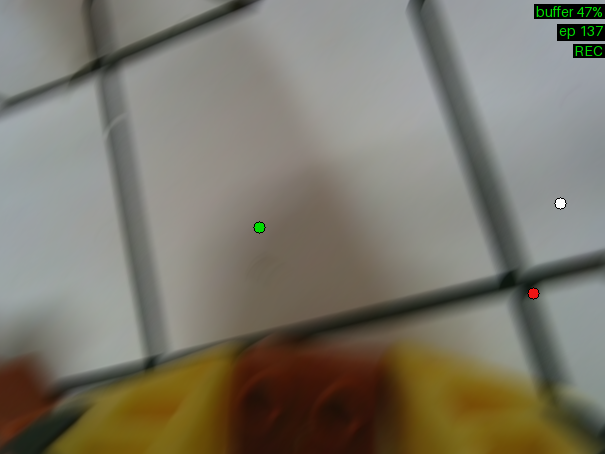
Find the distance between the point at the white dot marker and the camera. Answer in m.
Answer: 0.089
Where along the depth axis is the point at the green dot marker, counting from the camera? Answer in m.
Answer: 0.106
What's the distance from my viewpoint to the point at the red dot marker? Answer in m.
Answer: 0.088
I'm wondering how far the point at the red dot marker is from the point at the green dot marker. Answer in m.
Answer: 0.071
